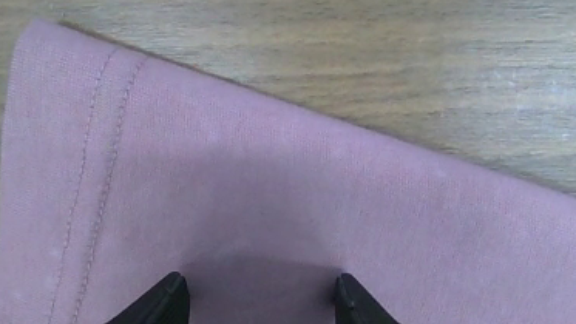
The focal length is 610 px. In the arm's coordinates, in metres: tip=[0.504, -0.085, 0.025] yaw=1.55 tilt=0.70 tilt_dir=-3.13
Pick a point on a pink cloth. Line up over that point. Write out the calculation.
Pink cloth: at (434, 235)
Spot straight below the gripper: (258, 283)
Gap right in the picture ≈ 0.044 m
Gap up in the picture ≈ 0.013 m
Picture right, in the arm's axes = (cos(yaw), sin(yaw)) = (cos(1.55), sin(1.55)) = (0.021, 1.000)
Picture up, in the arm's axes = (-sin(yaw), cos(yaw)) = (-1.000, 0.021)
Move = gap right × picture right + gap up × picture up = 0.044 × (0.021, 1.000) + 0.013 × (-1.000, 0.021) = (-0.012, 0.044) m
Goal = tip + move = (0.504, -0.085) + (-0.012, 0.044) = (0.492, -0.041) m
Distance to move = √((-0.012)² + 0.044²) = 0.046 m
Lined up to begin with (within 0.02 m)? 0.046 ≥ 0.02, so no
